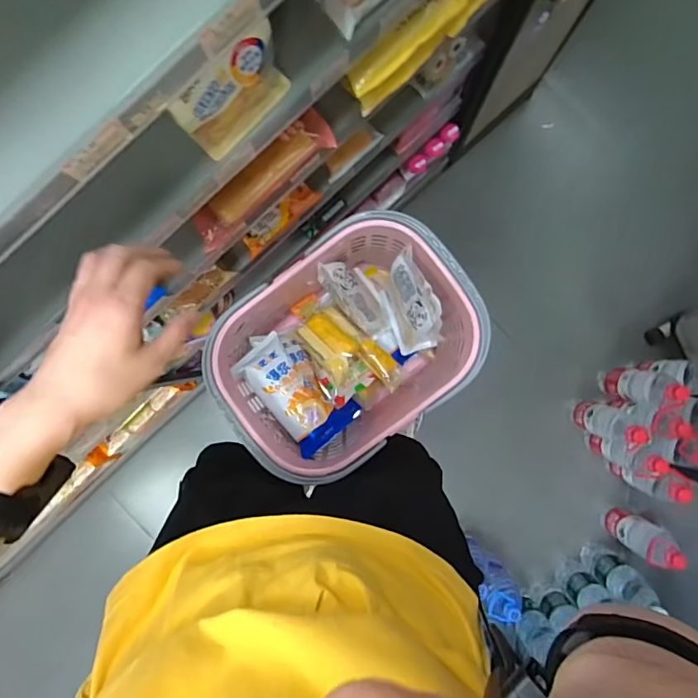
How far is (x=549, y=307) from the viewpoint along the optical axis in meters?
1.64

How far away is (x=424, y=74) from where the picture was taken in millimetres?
838

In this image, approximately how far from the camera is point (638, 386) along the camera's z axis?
131.5 centimetres

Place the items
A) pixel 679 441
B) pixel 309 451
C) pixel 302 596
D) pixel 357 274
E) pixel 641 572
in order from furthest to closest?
pixel 641 572 > pixel 679 441 > pixel 357 274 > pixel 309 451 > pixel 302 596

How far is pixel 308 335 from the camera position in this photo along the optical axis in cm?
87.4

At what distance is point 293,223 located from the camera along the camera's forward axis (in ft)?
2.89

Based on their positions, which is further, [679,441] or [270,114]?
[679,441]

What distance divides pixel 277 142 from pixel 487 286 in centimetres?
126.1

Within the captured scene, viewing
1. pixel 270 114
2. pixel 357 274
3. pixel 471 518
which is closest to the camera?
pixel 270 114

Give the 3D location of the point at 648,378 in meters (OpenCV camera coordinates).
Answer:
(0.803, 0.079, 1.297)

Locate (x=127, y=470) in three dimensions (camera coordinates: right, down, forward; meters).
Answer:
(-0.721, 0.395, 1.577)

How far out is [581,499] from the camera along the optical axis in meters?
1.50

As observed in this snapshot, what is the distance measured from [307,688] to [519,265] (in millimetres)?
1602

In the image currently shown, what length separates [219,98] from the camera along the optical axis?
0.45 m

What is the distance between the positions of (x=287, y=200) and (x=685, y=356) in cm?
112.0

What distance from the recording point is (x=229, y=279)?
0.87 meters

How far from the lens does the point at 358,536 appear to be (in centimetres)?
48.0

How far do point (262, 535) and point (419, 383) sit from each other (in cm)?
48.7

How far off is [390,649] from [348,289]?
0.59m

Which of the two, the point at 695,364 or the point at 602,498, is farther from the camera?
the point at 602,498

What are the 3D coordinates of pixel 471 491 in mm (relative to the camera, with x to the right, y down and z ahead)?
(443, 514, 1744)

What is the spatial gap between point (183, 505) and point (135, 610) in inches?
10.02
